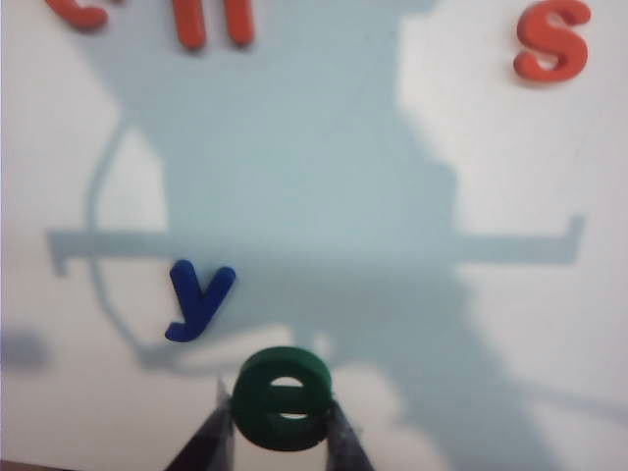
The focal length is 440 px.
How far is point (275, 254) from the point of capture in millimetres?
161

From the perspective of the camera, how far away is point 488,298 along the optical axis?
0.546ft

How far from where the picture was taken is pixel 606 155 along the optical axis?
14.7 cm

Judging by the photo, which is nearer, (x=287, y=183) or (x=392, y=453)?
(x=287, y=183)

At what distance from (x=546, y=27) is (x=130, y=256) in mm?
154

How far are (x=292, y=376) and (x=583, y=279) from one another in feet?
0.398

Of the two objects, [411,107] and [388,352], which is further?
[388,352]

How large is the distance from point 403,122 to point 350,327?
0.258ft

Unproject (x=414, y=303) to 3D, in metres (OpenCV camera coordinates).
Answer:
(0.036, 0.026, 0.168)

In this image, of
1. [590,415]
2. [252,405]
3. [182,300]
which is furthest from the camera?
[590,415]

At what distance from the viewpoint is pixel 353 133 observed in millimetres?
145

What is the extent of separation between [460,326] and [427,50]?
0.327 feet

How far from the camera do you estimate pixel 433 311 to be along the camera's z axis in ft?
0.554

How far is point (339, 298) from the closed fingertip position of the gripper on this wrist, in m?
0.075

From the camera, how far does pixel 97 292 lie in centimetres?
16.9

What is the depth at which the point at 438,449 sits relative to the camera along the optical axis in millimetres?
193

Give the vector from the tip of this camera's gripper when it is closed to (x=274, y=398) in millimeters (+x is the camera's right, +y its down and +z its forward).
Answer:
(-1, 0, 5)

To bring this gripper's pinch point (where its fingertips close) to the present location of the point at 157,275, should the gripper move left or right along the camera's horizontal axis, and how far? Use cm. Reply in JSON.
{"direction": "left", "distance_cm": 5.1}

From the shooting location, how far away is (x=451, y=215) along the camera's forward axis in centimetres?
15.5

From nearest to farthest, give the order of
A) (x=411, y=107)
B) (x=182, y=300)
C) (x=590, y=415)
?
(x=411, y=107), (x=182, y=300), (x=590, y=415)

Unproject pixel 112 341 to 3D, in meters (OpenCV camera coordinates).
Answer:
(-0.081, 0.042, 0.176)

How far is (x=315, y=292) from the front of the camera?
0.547 feet

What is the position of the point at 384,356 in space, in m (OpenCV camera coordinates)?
(0.025, 0.048, 0.176)

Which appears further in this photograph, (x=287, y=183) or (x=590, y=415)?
(x=590, y=415)

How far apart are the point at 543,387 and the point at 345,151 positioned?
12.5 centimetres

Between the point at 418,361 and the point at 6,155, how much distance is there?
0.166 metres

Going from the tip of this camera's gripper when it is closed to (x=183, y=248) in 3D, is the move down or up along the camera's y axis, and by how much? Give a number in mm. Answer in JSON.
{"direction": "up", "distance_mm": 32}
